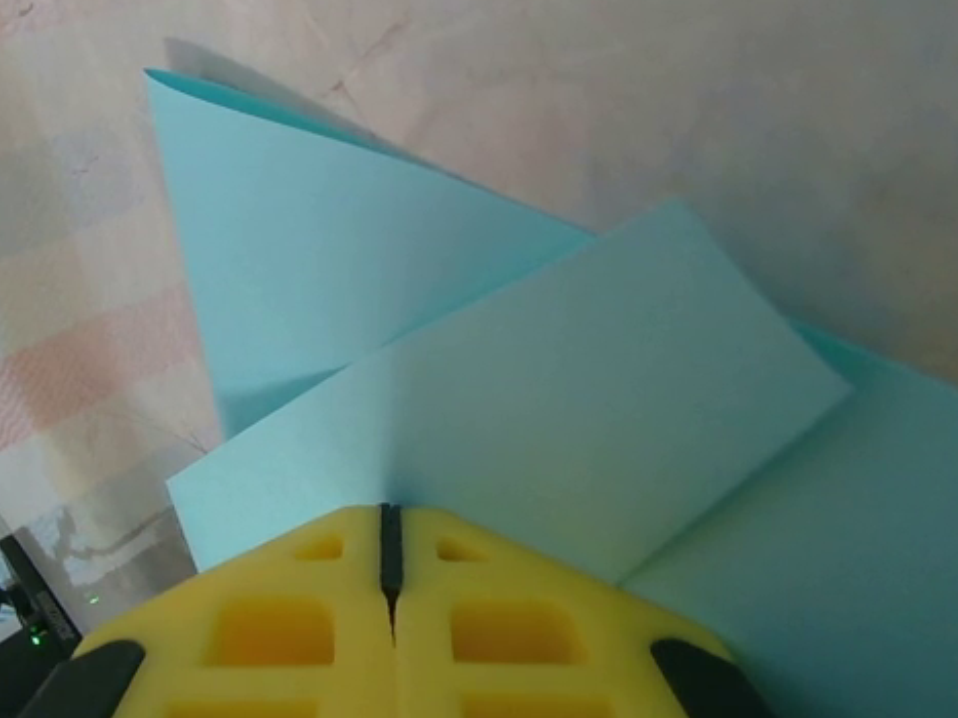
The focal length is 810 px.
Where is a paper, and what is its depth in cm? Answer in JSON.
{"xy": [579, 411], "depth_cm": 6.4}
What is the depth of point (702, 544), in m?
0.06
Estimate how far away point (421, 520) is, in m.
0.09
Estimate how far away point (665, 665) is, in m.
0.06
